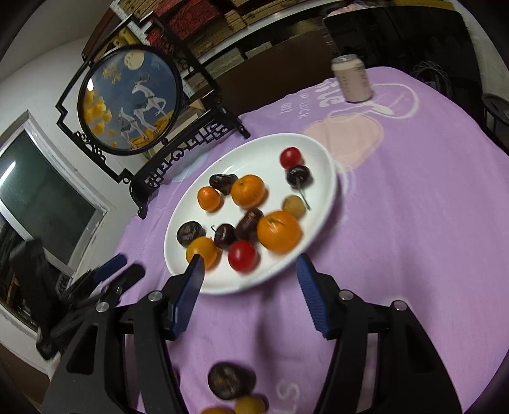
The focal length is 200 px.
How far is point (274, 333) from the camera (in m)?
0.147
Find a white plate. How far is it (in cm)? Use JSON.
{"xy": [257, 157], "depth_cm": 32.1}
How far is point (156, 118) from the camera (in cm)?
42.5
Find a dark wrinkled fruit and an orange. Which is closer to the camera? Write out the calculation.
Dark wrinkled fruit: at (190, 230), depth ≈ 26.8 cm
Orange: at (278, 230), depth ≈ 17.1 cm
Comparison: 17.1 < 26.8
Closer: orange
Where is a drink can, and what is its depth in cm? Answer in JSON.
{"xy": [349, 69], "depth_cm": 25.2}
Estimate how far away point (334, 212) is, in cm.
19.4
